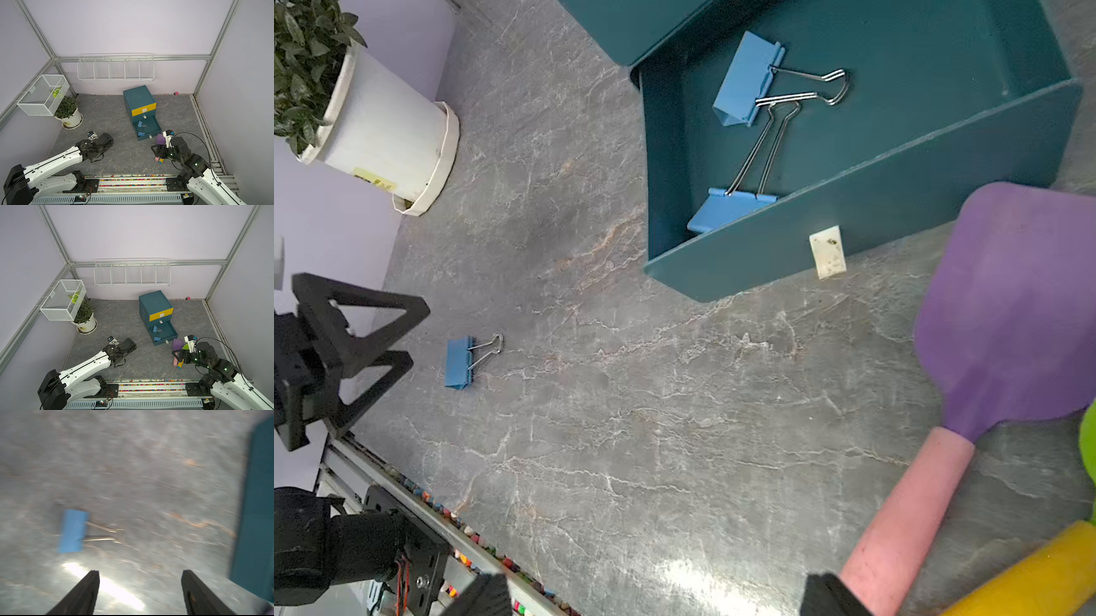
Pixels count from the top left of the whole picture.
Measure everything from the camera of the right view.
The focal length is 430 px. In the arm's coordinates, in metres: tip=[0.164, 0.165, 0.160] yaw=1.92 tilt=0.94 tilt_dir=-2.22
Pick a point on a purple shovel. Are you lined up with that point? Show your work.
Purple shovel: at (1053, 300)
Where the gripper would land if it went straight down: (833, 543)
Gap right in the picture ≈ 0.099 m
Gap up in the picture ≈ 0.093 m
Picture right, in the arm's axes = (cos(yaw), sin(yaw)) = (cos(1.92), sin(1.92)) = (-0.342, 0.940)
Picture up, in the arm's axes = (-sin(yaw), cos(yaw)) = (-0.940, -0.342)
Move = gap right × picture right + gap up × picture up = 0.099 × (-0.342, 0.940) + 0.093 × (-0.940, -0.342) = (-0.121, 0.061) m
Goal = tip + move = (0.164, 0.165) + (-0.121, 0.061) = (0.043, 0.226) m
Distance to move = √((-0.121)² + 0.061²) = 0.136 m
Lined up (within 0.02 m)? 0.136 ≥ 0.02, so no
